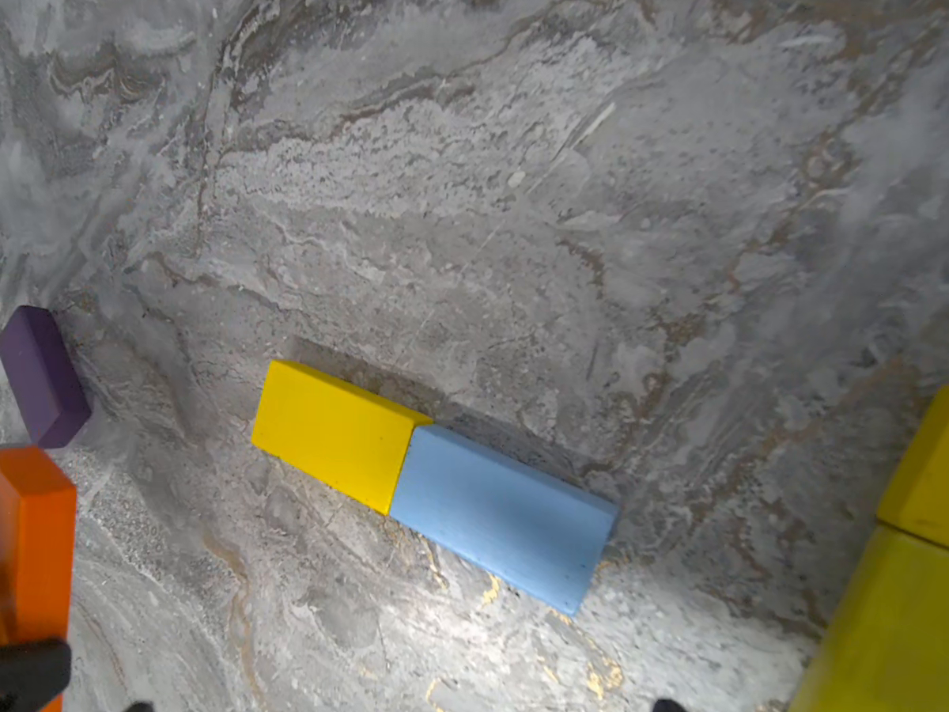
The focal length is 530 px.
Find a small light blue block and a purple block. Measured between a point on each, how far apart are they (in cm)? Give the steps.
Small light blue block: at (485, 505), depth: about 15.0 cm
Purple block: at (32, 350), depth: about 25.6 cm
Difference across the image: about 21.0 cm
Depth difference = 25.6 - 15.0 = 10.6 cm
Distance = sqrt(difference across the image^2 + depth difference^2) = sqrt(21.0^2 + 10.6^2) = 23.5 cm
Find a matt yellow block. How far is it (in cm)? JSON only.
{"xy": [944, 644], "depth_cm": 10.6}
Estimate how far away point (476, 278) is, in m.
0.169
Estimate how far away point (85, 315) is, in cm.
25.8
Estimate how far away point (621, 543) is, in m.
0.148
